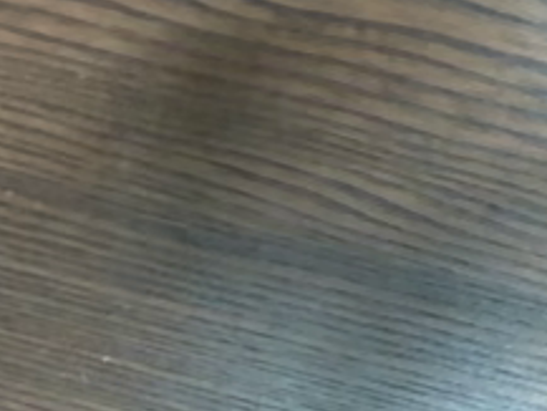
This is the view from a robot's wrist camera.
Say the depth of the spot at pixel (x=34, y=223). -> 0.237 meters
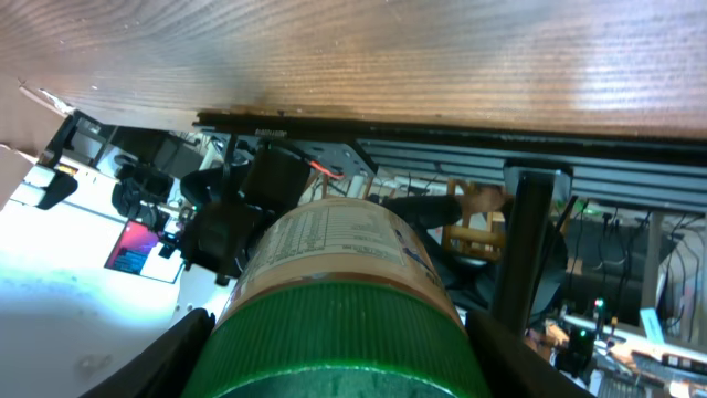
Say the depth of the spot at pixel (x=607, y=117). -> 0.218 meters
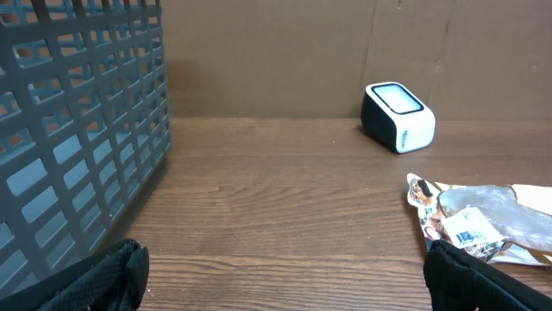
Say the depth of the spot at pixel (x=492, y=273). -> 0.070 meters
